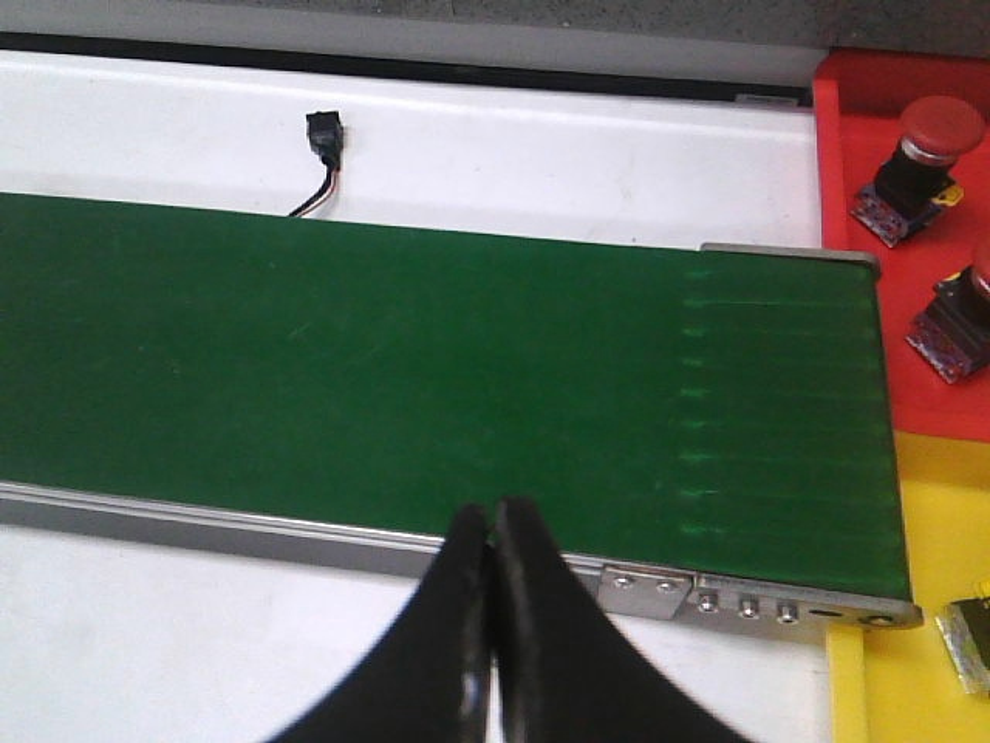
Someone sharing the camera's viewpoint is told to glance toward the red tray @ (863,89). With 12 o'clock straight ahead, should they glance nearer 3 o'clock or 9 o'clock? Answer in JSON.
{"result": "3 o'clock"}
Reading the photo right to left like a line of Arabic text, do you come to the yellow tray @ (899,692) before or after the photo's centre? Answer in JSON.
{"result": "before"}
